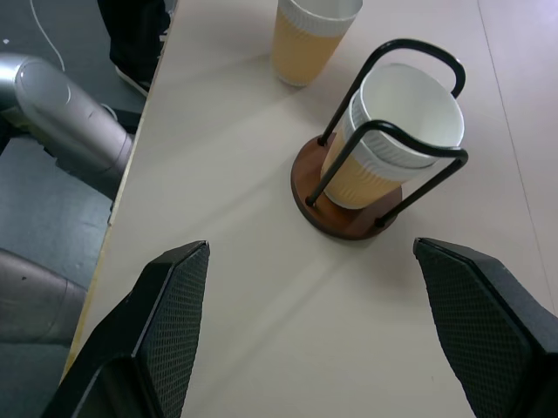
nearer of point column 514, row 151 and point column 338, row 33: point column 338, row 33
line length point column 514, row 151 to point column 338, row 33 (mm): 257
lens-to-point column 112, row 282 distance (mm): 240
point column 328, row 178 depth value (mm): 244
point column 112, row 282 distance from point column 328, row 178 (mm): 170
